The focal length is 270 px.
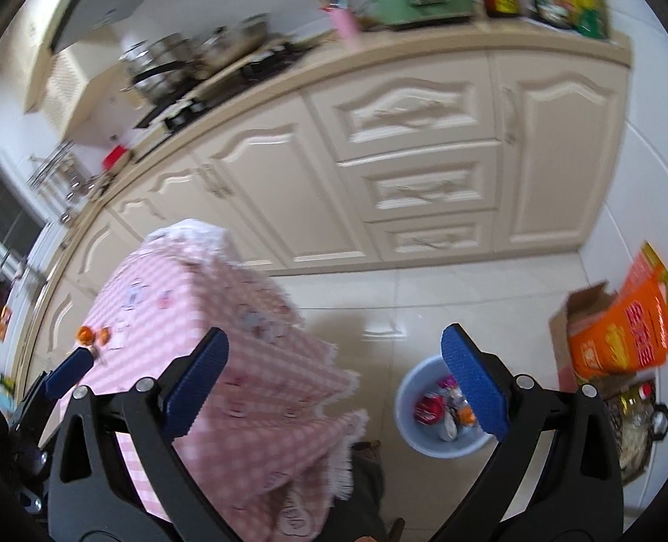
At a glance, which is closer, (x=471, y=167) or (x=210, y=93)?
(x=471, y=167)

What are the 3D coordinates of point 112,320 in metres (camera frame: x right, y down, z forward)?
(-0.387, 0.096, 0.343)

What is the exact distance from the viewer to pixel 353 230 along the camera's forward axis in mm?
861

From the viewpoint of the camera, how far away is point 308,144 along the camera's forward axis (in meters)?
0.601

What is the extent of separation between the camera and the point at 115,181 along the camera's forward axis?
101.6 cm

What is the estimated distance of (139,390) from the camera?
0.064 metres

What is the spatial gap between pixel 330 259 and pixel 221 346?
92.9 centimetres

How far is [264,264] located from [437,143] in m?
0.882

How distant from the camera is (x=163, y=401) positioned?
0.063m

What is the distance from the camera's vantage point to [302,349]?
0.466 metres

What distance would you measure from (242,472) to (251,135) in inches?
26.99

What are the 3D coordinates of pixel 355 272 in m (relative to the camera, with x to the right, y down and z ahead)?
(0.088, 0.005, 1.113)

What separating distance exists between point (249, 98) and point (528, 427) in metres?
0.673

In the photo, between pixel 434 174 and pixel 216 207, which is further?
pixel 216 207

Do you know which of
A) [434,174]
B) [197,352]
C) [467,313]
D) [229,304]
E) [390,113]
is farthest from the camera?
[467,313]

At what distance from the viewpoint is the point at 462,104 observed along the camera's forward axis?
42.9 centimetres

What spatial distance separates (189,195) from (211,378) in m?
0.928

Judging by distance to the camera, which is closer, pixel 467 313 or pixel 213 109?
pixel 213 109

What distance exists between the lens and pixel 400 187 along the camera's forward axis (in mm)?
667

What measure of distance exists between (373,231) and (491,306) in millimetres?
498

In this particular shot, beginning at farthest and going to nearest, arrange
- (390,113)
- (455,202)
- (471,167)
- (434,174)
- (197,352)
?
(455,202) → (434,174) → (471,167) → (390,113) → (197,352)

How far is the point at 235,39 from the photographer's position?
0.515m

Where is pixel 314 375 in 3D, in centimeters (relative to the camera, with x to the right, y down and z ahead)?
(-2.9, 15.6, 37.7)
